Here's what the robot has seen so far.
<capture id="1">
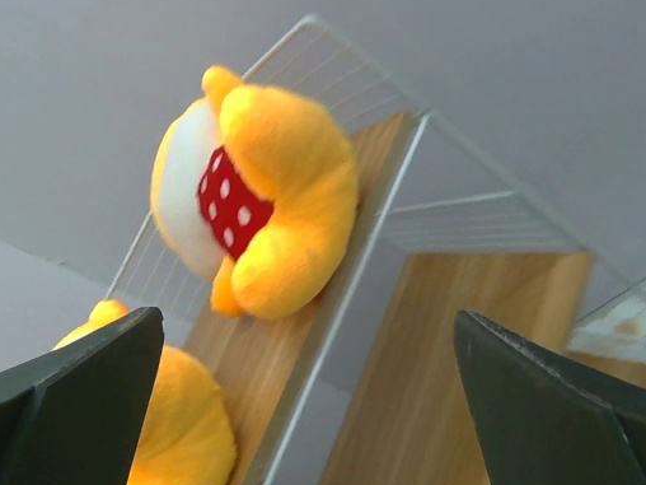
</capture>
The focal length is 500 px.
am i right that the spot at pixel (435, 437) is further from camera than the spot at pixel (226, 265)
yes
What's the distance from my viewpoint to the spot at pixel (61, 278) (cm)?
51.4 cm
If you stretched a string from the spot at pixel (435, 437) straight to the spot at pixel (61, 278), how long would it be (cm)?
40.3 cm
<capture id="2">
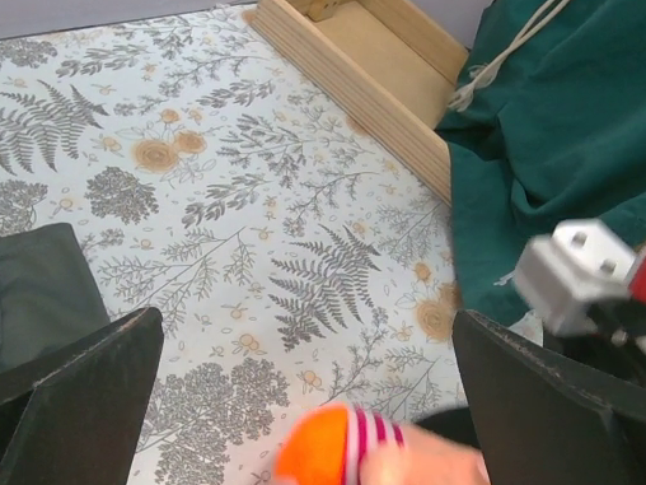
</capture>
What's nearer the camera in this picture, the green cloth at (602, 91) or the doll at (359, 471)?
the doll
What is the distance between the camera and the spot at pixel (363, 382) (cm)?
42.4 cm
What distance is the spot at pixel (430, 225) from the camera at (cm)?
56.9 cm
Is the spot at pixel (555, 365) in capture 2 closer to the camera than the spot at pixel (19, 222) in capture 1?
yes
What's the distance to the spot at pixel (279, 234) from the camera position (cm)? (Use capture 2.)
47.7 cm
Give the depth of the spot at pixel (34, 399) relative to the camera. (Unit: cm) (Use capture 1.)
8.0 cm
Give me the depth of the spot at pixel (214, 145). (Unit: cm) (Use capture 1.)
27.2 cm
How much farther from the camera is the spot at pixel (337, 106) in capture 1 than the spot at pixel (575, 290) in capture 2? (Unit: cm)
21.9 cm
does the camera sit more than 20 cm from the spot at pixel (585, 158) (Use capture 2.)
yes
